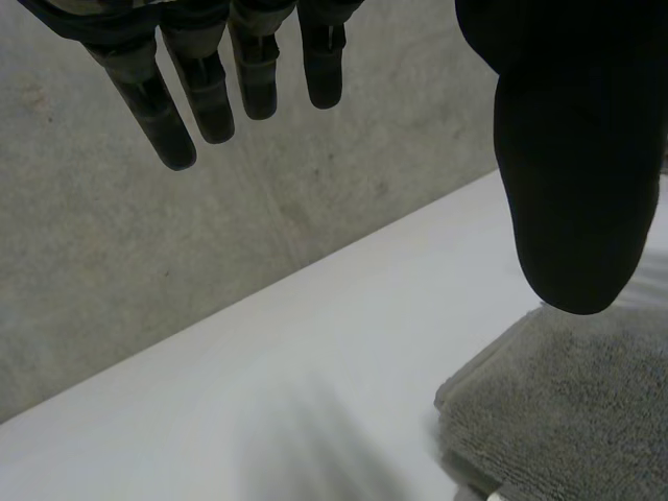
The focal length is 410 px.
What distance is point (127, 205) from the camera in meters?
0.64

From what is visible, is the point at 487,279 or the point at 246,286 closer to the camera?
the point at 487,279

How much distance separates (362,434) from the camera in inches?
13.09

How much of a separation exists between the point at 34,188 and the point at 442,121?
71.2 centimetres

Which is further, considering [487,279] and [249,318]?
[249,318]

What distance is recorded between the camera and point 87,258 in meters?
0.63

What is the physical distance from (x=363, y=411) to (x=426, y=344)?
0.318ft

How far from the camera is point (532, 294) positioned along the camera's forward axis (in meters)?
0.42

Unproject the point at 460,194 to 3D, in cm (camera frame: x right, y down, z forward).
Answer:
(25.3, -12.0, 82.5)

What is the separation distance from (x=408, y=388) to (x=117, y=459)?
12.40 inches

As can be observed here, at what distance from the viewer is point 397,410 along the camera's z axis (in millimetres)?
343

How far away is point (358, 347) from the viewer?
1.475ft

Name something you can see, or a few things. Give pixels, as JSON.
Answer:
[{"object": "towel", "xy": [569, 408]}]

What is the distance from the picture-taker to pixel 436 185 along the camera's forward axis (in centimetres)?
84.7

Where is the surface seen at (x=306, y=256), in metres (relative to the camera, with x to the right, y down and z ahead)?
(-0.054, 0.004, 0.769)

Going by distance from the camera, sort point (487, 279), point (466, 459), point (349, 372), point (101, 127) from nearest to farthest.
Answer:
point (466, 459)
point (349, 372)
point (487, 279)
point (101, 127)

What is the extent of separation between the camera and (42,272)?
2.009 ft

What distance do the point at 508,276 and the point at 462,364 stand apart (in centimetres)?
15.6
